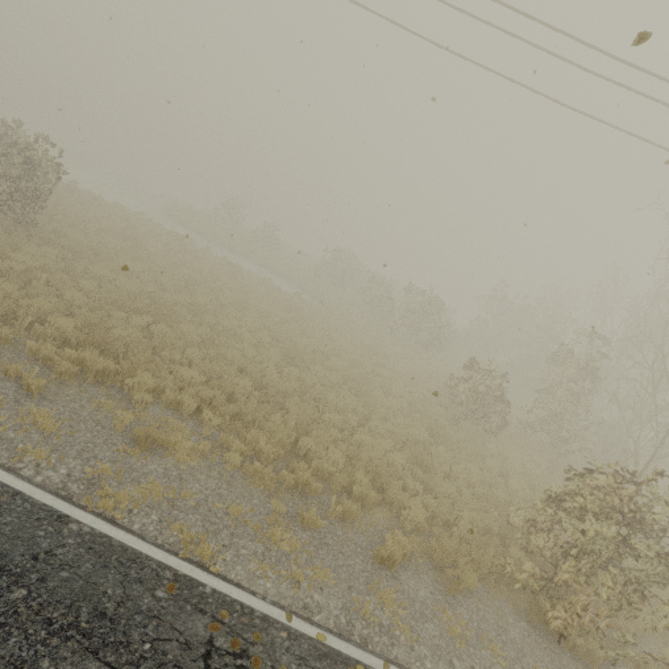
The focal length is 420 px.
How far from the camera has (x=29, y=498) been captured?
5357 millimetres

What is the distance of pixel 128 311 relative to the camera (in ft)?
39.8

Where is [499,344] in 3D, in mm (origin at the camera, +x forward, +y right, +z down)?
(31823, 12682, 847)

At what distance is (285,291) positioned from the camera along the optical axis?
2562 cm

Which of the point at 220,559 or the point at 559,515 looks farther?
the point at 559,515

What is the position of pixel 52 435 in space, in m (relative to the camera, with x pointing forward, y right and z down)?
(6.71, -4.44, 1.61)

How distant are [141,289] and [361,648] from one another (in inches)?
492

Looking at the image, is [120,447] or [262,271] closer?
[120,447]

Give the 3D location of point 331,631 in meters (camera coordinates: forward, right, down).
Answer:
(5.38, -0.04, 3.95)

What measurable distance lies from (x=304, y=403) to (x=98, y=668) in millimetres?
7509

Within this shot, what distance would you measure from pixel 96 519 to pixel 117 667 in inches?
78.1

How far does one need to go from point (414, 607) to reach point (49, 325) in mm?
9783

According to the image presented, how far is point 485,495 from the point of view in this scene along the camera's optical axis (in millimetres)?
10664

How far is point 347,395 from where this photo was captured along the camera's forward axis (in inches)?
496

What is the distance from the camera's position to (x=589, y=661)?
22.7ft

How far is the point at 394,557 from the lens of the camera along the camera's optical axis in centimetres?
704

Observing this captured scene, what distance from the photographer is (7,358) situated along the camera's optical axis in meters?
8.09

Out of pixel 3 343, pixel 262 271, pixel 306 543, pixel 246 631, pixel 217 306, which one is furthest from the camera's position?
pixel 262 271

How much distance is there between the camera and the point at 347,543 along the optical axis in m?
7.23

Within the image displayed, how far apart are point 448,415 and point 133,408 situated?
10780mm

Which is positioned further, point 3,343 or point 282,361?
point 282,361

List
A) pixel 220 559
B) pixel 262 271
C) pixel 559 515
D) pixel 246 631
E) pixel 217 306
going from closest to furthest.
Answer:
pixel 246 631 < pixel 220 559 < pixel 559 515 < pixel 217 306 < pixel 262 271
